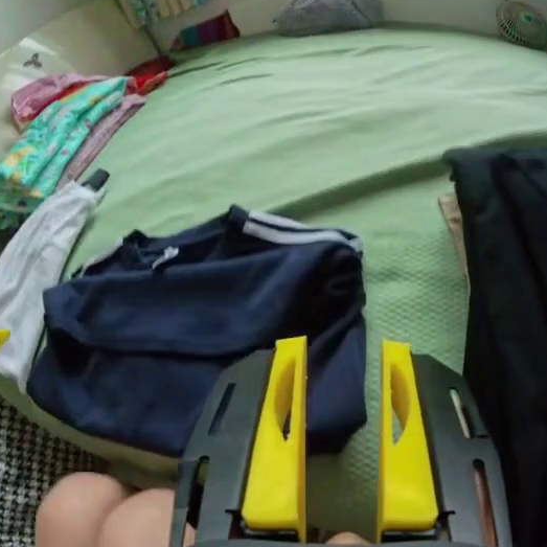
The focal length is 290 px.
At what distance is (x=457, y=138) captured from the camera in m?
0.359

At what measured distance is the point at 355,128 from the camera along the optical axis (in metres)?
0.433

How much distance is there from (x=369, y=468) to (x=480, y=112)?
1.848 feet

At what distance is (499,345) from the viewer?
0.130 metres

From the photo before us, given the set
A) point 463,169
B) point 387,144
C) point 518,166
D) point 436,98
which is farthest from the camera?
point 436,98

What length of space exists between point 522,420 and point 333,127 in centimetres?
46.9

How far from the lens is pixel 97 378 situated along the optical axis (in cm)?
32.1

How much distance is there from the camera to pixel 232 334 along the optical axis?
0.906 feet

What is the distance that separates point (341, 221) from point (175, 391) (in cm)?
25.0

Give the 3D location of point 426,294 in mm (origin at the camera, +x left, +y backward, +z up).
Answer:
(-138, -242, -14)

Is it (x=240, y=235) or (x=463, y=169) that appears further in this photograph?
(x=240, y=235)

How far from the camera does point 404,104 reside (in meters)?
0.445

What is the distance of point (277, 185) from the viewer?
1.311 ft

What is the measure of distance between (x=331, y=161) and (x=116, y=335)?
352 millimetres

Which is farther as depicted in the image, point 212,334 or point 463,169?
point 212,334

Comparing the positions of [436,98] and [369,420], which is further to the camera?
[436,98]

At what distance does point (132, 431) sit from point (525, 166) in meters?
0.434

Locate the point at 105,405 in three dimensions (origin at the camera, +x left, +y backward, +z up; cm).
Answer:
(20.5, -29.6, -13.5)

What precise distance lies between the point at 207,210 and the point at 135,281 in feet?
0.446

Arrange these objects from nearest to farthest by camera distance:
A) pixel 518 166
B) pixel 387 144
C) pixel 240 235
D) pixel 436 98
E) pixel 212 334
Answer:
pixel 518 166
pixel 212 334
pixel 240 235
pixel 387 144
pixel 436 98

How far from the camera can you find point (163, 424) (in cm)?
25.6

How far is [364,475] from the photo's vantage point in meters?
0.181

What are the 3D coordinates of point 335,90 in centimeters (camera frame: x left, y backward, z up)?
(-10.1, -55.0, 38.1)
